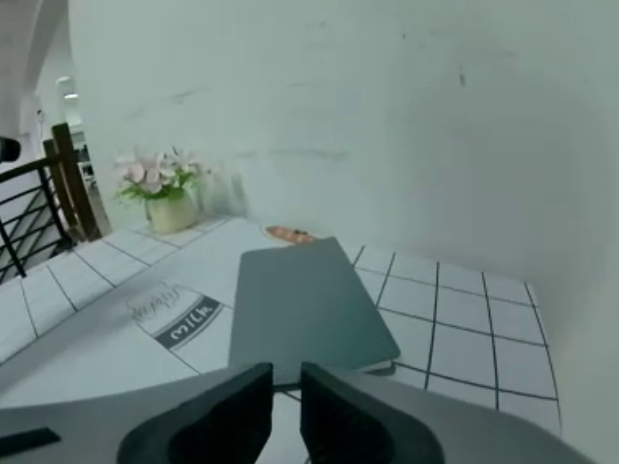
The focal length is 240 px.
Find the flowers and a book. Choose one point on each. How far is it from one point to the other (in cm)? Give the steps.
Flowers: pixel (157, 176), depth ≈ 42.4 cm
Book: pixel (303, 305), depth ≈ 28.7 cm
Offset in the image plane ≈ 33.2 cm
Depth offset = 42.4 − 28.7 = 13.7 cm
Distance = √(offset in the image plane² + depth offset²) = √(33.2² + 13.7²) = 35.9 cm
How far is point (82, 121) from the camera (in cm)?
101.1
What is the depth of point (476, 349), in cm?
20.8
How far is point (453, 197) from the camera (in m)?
0.311
